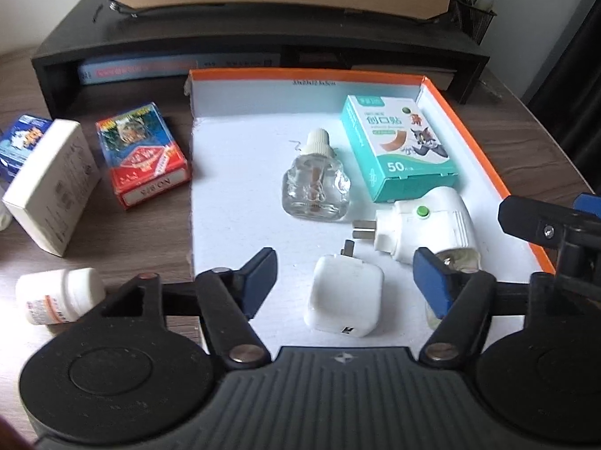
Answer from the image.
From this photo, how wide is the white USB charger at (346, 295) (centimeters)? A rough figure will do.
Somewhere near 4 cm.

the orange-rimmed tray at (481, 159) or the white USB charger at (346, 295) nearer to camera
Looks like the white USB charger.

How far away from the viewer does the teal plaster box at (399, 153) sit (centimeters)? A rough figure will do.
About 26 cm from the camera.

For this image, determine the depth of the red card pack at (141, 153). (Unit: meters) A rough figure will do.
0.22 m or so.

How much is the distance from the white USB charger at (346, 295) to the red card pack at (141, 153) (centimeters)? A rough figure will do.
Close to 18 cm.

